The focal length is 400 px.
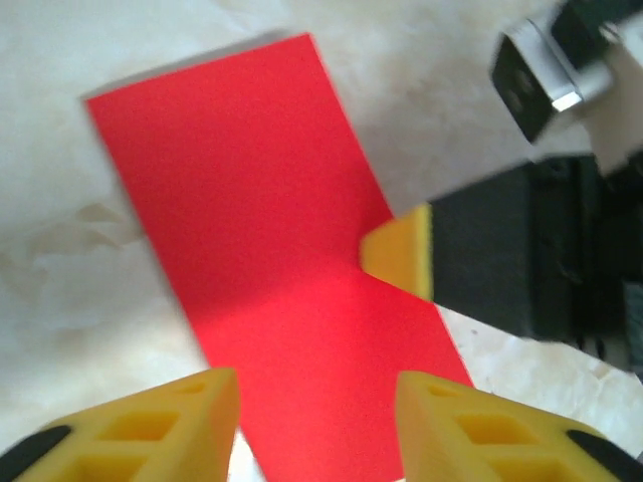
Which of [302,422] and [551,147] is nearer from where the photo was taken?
[302,422]

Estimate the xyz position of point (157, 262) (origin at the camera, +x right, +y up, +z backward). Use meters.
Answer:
(-0.064, -0.007, -0.161)

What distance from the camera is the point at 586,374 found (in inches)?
10.11

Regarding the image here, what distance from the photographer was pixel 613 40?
131mm

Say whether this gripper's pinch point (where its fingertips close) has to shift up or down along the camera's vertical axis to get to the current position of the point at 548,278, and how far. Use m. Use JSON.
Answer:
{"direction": "up", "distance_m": 0.023}

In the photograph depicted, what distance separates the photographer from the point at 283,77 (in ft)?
0.599

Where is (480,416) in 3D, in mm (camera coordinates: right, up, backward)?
(30, -31, -71)

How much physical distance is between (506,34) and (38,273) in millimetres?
202

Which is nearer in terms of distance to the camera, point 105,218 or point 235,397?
point 235,397

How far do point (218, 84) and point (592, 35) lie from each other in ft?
0.467

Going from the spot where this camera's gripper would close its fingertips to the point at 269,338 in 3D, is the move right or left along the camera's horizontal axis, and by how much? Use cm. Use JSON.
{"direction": "left", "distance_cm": 2.1}

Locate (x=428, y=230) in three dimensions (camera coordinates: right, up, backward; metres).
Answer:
(0.040, 0.005, -0.140)

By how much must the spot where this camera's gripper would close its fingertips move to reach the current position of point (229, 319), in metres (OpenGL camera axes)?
(-0.037, 0.002, -0.074)

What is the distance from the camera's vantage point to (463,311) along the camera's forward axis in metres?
0.133

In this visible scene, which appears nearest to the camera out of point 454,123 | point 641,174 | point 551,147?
point 641,174

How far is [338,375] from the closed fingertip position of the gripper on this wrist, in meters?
0.094

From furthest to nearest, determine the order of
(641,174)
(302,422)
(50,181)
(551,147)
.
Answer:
1. (551,147)
2. (302,422)
3. (50,181)
4. (641,174)

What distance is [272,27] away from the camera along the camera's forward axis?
189 mm

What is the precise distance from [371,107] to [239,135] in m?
0.075

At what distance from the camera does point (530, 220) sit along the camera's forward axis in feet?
0.426

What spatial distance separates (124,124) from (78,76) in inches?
0.95

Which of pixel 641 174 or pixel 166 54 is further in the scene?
pixel 166 54

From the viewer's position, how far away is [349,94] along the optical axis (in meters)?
0.202

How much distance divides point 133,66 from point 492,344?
23.1 centimetres

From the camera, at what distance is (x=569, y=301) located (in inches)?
5.07

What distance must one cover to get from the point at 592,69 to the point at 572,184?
4.2 cm

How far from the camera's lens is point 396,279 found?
151 millimetres
